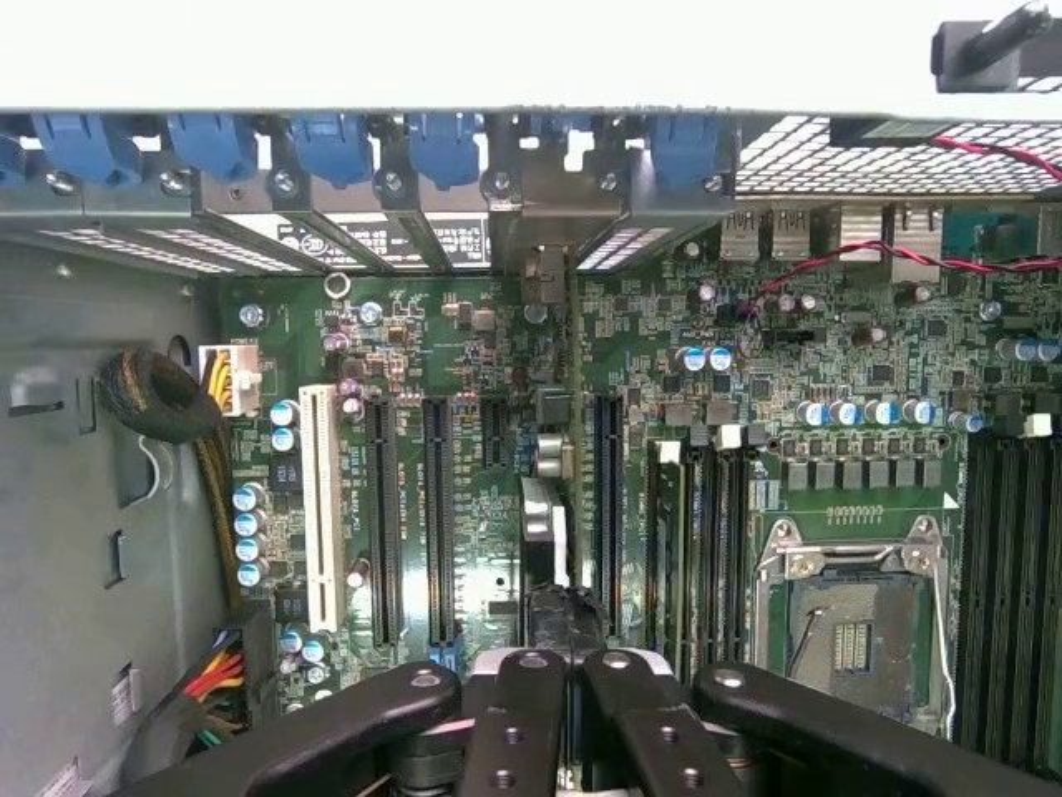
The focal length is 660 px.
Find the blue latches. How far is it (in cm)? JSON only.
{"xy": [334, 148], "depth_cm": 10.9}
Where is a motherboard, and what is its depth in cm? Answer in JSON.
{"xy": [830, 482], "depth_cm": 23.6}
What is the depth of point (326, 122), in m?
0.106
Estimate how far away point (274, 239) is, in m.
0.156
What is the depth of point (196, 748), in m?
0.195
